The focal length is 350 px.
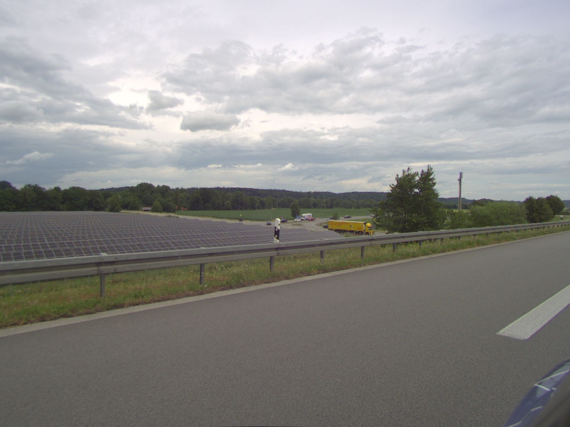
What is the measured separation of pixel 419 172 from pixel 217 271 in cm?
3250

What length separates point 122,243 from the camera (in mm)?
61133

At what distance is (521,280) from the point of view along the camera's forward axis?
7939 mm

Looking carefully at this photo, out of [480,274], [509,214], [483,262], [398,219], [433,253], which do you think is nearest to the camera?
[480,274]

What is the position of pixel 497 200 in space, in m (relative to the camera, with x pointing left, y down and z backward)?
(-23.20, -1.37, -40.36)

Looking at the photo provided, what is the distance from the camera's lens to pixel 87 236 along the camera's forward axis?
219ft

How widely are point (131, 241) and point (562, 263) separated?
6320 centimetres

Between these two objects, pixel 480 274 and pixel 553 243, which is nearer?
pixel 480 274

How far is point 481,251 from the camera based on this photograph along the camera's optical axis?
13466mm

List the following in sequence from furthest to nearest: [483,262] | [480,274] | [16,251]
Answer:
[16,251] → [483,262] → [480,274]

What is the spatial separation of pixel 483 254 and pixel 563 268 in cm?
274

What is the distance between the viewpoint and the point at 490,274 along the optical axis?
868 cm

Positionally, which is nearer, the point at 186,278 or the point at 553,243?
the point at 553,243

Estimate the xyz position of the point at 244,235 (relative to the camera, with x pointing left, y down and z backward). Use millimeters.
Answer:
(8357, 4263, -71228)

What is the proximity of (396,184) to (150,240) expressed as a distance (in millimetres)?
50062

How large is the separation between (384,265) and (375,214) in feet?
62.2

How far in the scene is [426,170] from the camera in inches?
1093

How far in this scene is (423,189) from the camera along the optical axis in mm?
27478

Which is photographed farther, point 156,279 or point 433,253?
point 156,279

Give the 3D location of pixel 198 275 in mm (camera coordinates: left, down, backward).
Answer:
(11788, 8199, -47686)

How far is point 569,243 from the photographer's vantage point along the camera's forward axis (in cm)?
1694

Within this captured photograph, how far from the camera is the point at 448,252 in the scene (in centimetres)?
1310

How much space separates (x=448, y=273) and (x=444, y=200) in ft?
66.6
